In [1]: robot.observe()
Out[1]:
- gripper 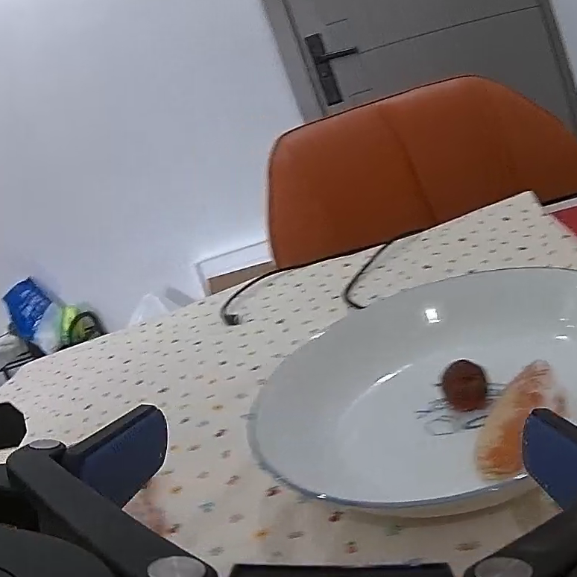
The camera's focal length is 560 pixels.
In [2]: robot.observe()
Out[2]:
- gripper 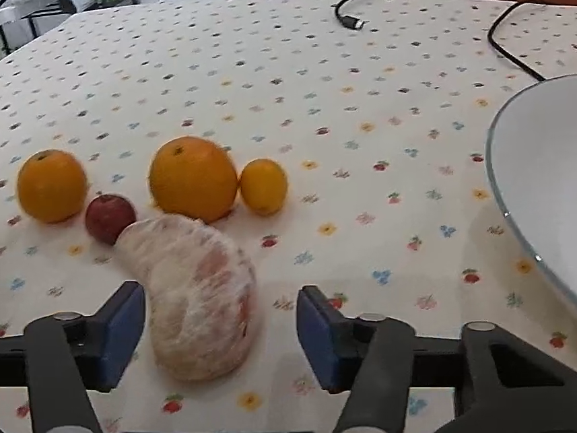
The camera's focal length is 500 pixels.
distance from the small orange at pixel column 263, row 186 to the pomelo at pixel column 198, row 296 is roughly 8 cm
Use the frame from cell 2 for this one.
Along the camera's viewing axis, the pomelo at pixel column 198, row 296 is 17 cm out.
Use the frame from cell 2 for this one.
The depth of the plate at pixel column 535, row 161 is 20 cm.
